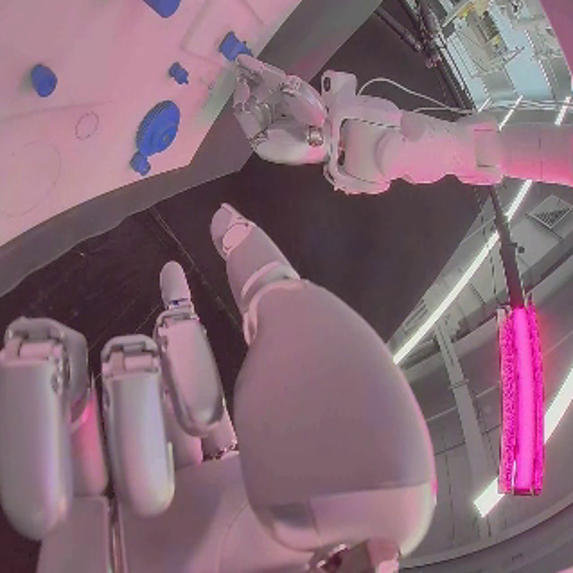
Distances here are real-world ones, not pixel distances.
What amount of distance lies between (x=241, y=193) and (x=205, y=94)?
67.8cm

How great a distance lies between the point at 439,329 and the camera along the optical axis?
2.376 metres

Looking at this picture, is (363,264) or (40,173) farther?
(363,264)

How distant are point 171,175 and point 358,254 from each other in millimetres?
941

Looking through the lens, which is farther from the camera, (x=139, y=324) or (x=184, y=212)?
(x=184, y=212)

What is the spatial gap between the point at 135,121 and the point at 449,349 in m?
2.853

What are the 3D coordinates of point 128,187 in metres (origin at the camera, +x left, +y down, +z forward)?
(0.222, -0.121, 0.291)

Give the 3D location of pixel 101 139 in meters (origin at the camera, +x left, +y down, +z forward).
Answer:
(0.174, -0.123, 0.177)

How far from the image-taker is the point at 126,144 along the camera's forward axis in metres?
0.220

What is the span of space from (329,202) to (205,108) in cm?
80.3

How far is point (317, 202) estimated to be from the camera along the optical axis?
104.2cm

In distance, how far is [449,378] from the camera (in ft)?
7.005

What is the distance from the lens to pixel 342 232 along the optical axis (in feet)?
3.643

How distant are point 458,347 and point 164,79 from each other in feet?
10.211

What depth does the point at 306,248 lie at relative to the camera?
3.592 feet

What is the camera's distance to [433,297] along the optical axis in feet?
10.126

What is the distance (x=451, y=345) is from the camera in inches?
88.74

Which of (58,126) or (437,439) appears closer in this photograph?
(58,126)

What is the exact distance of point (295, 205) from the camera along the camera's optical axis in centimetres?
102.5

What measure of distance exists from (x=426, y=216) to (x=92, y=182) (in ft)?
4.601

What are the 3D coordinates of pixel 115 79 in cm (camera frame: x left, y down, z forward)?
(13.2, -14.3, 14.2)

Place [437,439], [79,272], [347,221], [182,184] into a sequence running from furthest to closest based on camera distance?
[437,439] → [347,221] → [79,272] → [182,184]

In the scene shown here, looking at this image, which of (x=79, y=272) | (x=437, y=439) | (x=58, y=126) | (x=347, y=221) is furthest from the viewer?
(x=437, y=439)
